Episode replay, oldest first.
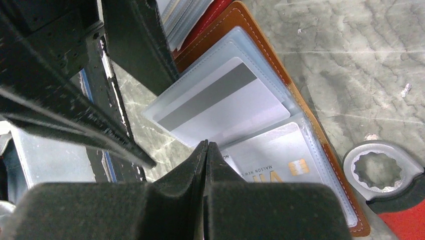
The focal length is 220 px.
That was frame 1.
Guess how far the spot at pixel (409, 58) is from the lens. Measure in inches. 4.2
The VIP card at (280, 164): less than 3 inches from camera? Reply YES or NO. NO
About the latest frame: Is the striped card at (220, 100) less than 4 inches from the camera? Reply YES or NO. NO
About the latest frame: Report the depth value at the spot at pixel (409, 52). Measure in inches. 4.1
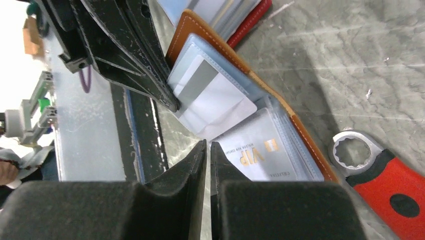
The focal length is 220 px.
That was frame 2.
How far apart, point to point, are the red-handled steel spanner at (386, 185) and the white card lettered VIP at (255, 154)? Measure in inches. 3.2
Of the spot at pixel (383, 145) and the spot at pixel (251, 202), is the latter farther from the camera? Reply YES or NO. NO
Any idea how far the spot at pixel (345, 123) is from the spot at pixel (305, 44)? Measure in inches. 2.8
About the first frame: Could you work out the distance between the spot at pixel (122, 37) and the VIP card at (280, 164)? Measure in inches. 4.9
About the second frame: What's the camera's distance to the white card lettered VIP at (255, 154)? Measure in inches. 5.9
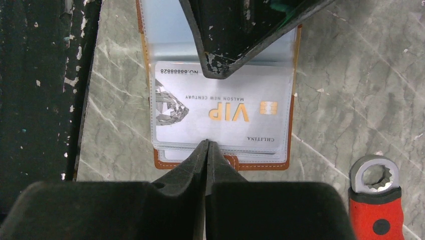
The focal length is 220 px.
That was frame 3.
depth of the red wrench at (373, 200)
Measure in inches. 6.2
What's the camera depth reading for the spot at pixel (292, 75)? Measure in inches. 5.7
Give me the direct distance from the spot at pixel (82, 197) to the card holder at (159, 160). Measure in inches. 5.5
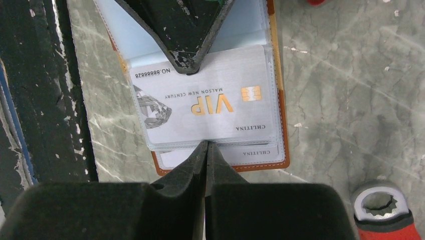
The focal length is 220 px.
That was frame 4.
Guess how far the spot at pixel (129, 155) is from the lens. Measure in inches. 7.1
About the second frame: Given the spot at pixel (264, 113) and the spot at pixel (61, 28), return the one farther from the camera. spot at pixel (61, 28)
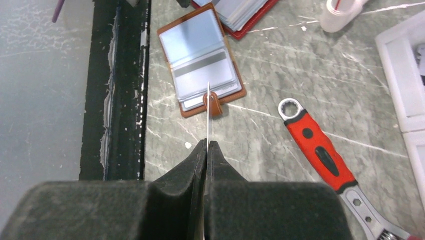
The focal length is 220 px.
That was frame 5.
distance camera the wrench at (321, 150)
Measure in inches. 10.6
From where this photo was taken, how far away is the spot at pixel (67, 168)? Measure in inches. 14.7
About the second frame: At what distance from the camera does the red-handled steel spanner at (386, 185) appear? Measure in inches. 5.3
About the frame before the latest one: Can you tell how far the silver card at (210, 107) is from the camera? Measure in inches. 5.4
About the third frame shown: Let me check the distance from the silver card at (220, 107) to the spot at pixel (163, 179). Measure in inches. 2.9
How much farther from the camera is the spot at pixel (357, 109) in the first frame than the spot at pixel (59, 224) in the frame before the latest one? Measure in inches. 3.6
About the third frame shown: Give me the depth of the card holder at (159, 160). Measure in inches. 6.6
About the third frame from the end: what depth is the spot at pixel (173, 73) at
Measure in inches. 5.6
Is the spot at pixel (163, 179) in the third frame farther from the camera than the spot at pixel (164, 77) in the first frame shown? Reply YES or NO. NO
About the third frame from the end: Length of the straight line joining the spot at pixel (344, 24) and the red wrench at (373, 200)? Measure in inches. 5.0
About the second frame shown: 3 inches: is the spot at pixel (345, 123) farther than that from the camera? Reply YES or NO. YES
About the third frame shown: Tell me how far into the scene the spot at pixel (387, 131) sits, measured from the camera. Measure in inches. 6.2
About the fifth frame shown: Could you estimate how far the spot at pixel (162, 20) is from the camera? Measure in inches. 15.2
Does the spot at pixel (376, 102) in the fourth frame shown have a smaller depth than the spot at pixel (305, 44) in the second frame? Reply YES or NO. YES
